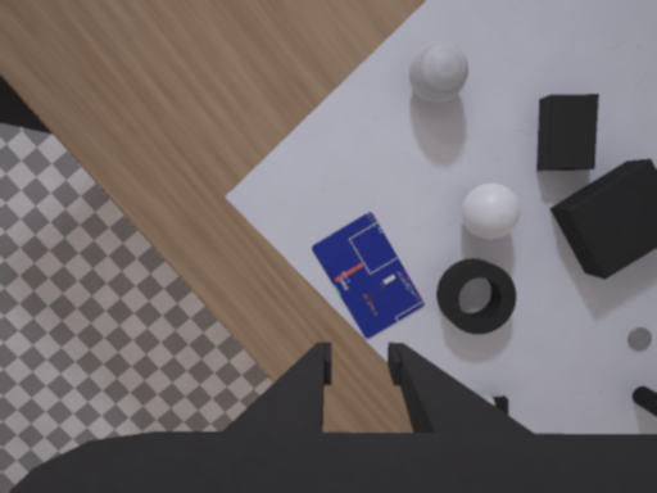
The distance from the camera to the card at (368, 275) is 0.342 metres.
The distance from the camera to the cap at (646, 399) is 0.351 metres.
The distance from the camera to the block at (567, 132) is 0.317 metres.
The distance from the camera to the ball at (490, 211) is 0.301 metres.
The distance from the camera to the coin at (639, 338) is 0.357 metres.
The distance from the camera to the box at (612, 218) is 0.318 metres.
